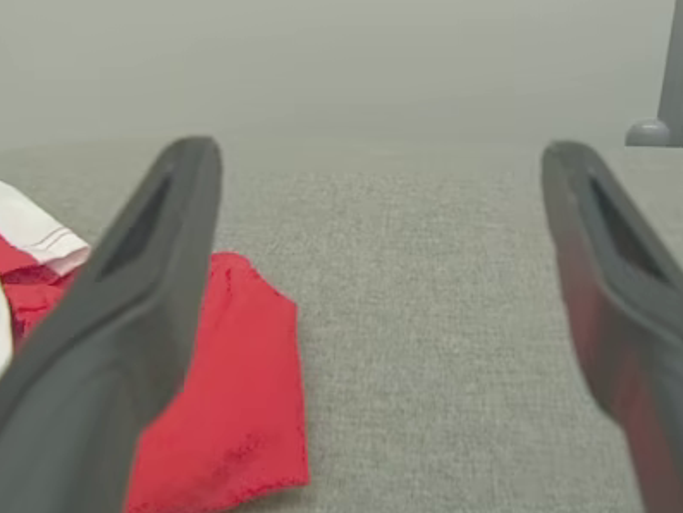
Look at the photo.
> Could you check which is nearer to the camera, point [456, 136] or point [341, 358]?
point [341, 358]
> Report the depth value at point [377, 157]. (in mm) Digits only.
484
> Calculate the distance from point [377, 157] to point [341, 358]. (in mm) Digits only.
185
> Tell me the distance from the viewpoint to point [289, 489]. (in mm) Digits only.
280
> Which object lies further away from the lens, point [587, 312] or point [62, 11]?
point [62, 11]
